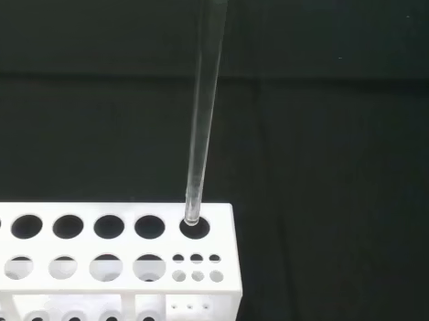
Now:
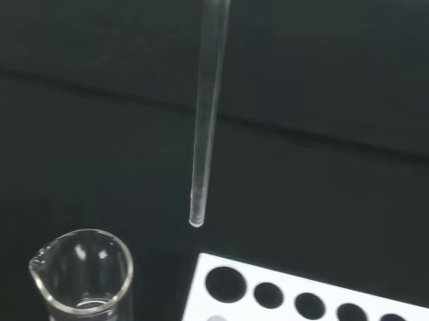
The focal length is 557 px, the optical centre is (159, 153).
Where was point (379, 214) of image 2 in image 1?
[133, 137]
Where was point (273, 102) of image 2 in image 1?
[32, 52]
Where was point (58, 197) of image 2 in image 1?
out of view
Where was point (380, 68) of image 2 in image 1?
[135, 5]
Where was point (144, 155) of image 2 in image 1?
out of view
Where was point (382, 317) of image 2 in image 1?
[100, 221]
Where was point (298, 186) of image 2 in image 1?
[56, 126]
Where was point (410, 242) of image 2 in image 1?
[161, 156]
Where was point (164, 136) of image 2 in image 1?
out of view
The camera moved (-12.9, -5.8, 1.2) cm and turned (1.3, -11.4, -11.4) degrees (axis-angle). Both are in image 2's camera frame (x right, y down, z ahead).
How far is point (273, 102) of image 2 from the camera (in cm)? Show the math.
Match in image 1: (32, 52)
Lens distortion: small
Without the rotation = (32, 52) rotated by (-1.3, 11.4, 11.4) degrees = (165, 55)
Disparity in x = 165 - 273 = -108 px
Pixels from centre = 165 - 159 = 6 px
Depth = (focal length * move right - pixels from centre * move ahead) / disparity = (557 * (-12.9) - 6 * 1.2) / (-108) = (-7185.3 - 7.2) / (-108) = -7192.5 / (-108) = 66.6 cm
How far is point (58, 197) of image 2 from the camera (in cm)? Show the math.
Match in image 1: out of view, so can't triangulate
Depth by eye ~ 56.5 cm
